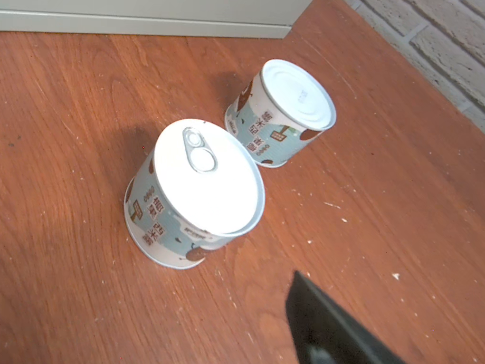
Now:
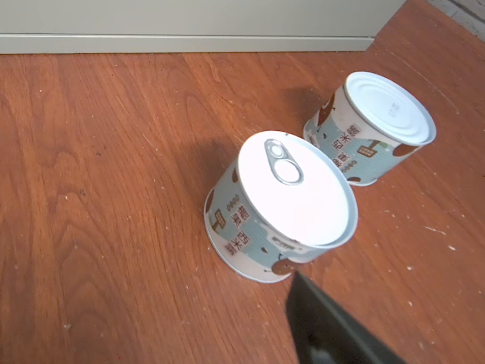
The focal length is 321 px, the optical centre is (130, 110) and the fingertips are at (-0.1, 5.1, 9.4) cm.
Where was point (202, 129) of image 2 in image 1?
[127, 116]
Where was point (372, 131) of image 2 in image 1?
[283, 117]
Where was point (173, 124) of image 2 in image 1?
[96, 111]
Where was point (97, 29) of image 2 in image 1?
[13, 5]
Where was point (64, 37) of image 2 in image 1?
out of view
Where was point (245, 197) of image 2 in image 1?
[160, 189]
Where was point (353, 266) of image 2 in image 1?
[262, 245]
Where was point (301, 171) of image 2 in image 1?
[216, 159]
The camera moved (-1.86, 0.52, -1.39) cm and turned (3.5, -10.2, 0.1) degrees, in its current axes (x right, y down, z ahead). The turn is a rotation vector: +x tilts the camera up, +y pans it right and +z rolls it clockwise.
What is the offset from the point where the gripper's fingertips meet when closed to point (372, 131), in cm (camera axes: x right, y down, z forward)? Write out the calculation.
Same point in image 1: (283, 117)
Lens distortion: small
With the camera's turn undone = (283, 117) rotated by (-3.5, 10.2, -0.1) degrees = (361, 138)
Parallax in x = 361 - 372 = -11 px
Pixels from centre = 361 - 130 = 231 px
Depth = (focal length * move right - pixels from centre * move ahead) / parallax = (321 * (-1.86) - 231 * (-1.39)) / (-11) = (-597.06 - (-321.09)) / (-11) = -275.97 / (-11) = 25.1 cm
Right of the camera: about 19.0 cm
Down from the camera: about 1.5 cm
Offset = (right, down, depth) - fingertips = (19.0, 1.5, 25.1) - (-0.1, 5.1, 9.4) = (19.1, -3.6, 15.7) cm
Would closing now pinch that exact spot? no
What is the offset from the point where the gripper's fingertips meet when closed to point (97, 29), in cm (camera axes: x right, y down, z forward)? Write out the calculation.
Same point in image 1: (13, 5)
Lens distortion: small
With the camera's turn undone = (13, 5) rotated by (-3.5, 10.2, -0.1) degrees = (76, 31)
Parallax in x = 76 - 97 = -21 px
Pixels from centre = 76 - 130 = -54 px
Depth = (focal length * move right - pixels from centre * move ahead) / parallax = (321 * (-1.86) - (-54) * (-1.39)) / (-21) = (-597.06 - 75.06) / (-21) = -672.12 / (-21) = 32.0 cm
Right of the camera: about -3.3 cm
Down from the camera: about -7.6 cm
Offset = (right, down, depth) - fingertips = (-3.3, -7.6, 32.0) - (-0.1, 5.1, 9.4) = (-3.2, -12.7, 22.6) cm
Would closing now pinch that exact spot? no
